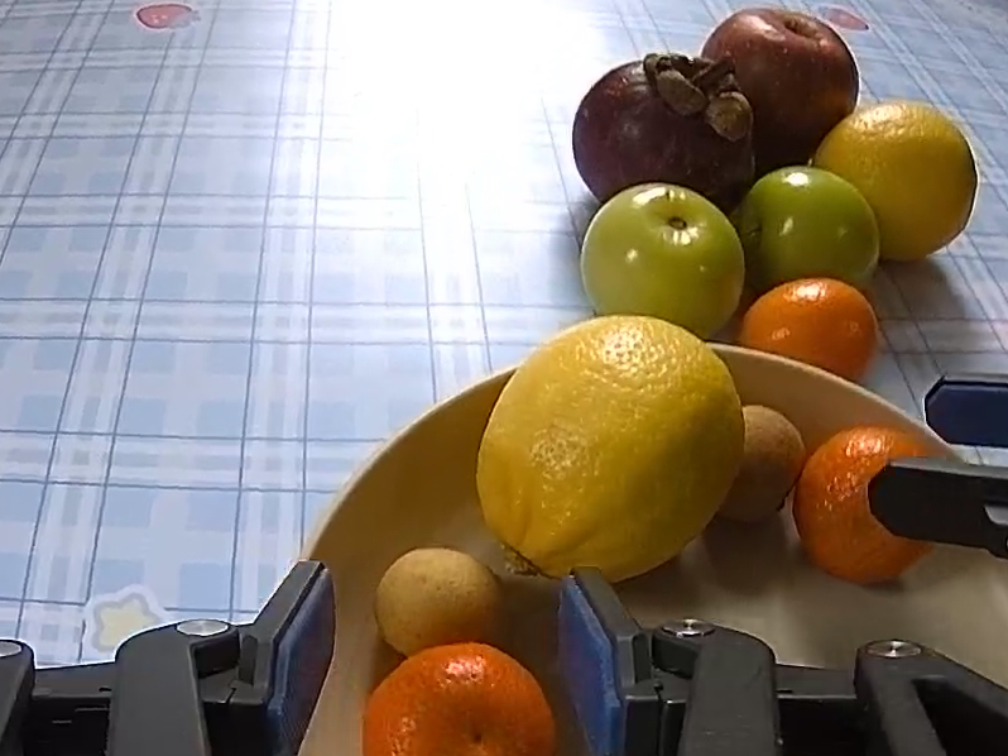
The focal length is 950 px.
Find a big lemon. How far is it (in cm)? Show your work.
Position in the image: (612, 444)
Opposite edges: (535, 566), (685, 330)
Span in pixels = sqrt((685 - 535)^2 + (566 - 330)^2) = 280 px
Actual span ≈ 5.9 cm
Distance from the camera = focal length * actual span / span in pixels = 950 * 5.9 / 280 = 20.0 cm
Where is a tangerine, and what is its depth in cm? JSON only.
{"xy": [843, 535], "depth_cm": 20.6}
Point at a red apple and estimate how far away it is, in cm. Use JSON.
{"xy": [793, 67], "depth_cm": 30.4}
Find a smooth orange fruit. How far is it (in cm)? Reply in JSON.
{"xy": [457, 730], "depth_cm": 16.0}
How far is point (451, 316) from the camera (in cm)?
27.9
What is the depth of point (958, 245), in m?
0.33
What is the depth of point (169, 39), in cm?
37.6
